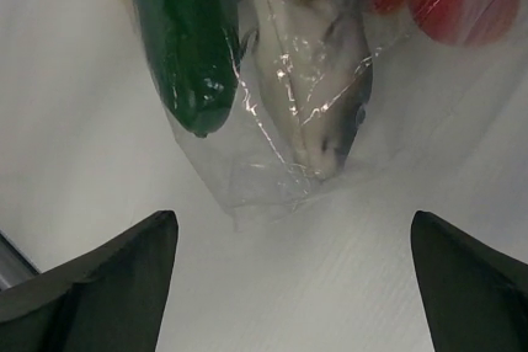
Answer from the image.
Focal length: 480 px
1. Along the gripper's axis, how far is the fish at pixel (x=293, y=21) ahead of the jaws?
6.0 cm
